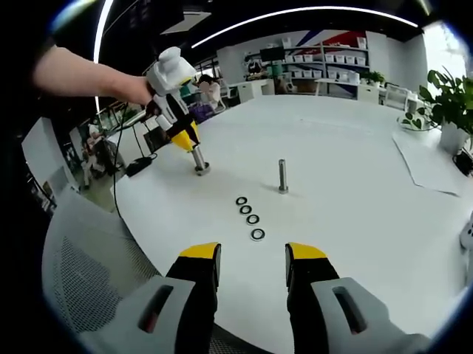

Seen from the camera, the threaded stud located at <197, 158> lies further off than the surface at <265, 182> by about 45 millimeters.
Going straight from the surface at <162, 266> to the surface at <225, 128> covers 519 millimeters.
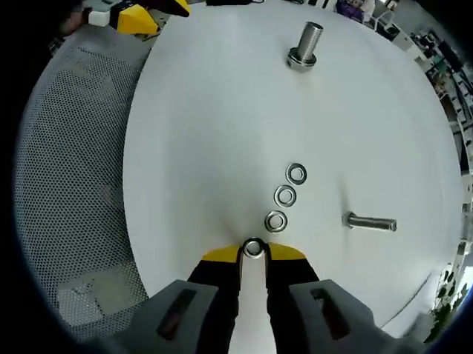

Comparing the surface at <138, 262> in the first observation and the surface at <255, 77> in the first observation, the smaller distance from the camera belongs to the surface at <138, 262> in the first observation.
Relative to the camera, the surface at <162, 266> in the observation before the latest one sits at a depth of 177 millimeters.
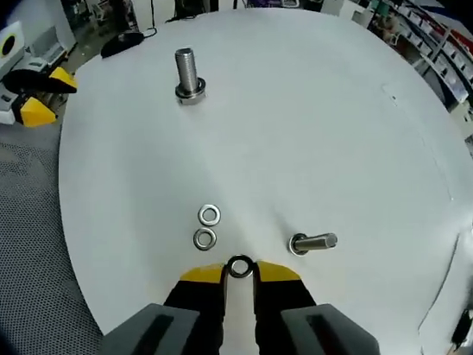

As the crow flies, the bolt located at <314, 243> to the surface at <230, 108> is 166 millimeters.
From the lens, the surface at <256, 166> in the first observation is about 336 millimeters away.
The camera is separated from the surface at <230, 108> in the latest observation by 201 millimeters.
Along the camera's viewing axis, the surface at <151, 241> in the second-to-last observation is 126 millimeters out.
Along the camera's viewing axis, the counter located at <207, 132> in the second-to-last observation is 140 millimeters out.
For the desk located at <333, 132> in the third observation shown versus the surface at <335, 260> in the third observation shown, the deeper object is the desk located at <333, 132> in the third observation shown.
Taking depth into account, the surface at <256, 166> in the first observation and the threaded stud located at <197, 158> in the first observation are 131 millimeters apart.
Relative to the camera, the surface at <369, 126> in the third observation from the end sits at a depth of 416 millimeters.
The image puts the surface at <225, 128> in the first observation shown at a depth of 585 millimeters.
